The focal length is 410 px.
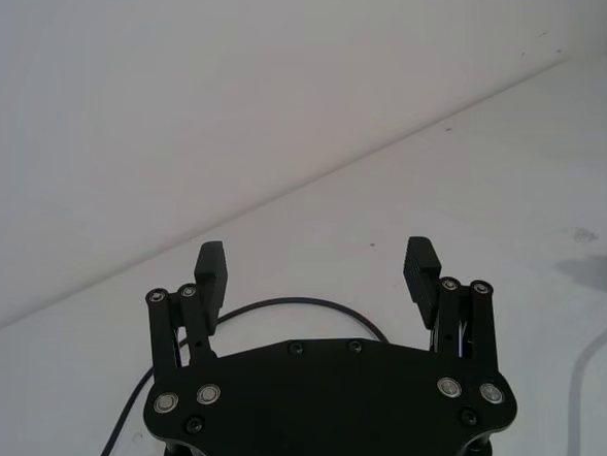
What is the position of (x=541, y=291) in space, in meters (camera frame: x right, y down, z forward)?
(0.196, 0.052, 0.332)

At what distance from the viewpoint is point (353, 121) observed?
1.881ft

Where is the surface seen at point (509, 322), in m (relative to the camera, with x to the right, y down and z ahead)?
(0.160, 0.073, 0.313)

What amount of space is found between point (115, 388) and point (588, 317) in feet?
1.263

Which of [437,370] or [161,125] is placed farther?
[161,125]

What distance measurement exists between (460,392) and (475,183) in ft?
1.420

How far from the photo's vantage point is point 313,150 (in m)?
0.560

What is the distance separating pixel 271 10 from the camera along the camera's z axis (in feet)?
1.472

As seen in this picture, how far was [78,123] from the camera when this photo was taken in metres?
0.400

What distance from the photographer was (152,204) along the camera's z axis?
472mm

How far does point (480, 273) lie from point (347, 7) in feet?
1.158

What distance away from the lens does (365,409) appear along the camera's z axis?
9.6 centimetres

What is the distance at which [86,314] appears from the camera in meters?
0.422

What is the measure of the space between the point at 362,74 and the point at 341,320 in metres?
0.350

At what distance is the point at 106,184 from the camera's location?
1.422ft

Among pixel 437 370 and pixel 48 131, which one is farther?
pixel 48 131

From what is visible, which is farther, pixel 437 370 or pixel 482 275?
pixel 482 275

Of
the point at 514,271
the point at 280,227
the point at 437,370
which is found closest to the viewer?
the point at 437,370

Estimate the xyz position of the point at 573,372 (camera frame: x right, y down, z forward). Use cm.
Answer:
(18.1, 9.7, 26.9)

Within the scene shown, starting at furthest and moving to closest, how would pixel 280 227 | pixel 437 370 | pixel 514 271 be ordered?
pixel 280 227, pixel 514 271, pixel 437 370

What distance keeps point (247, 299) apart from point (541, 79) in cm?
65.5

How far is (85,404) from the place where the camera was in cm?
33.6
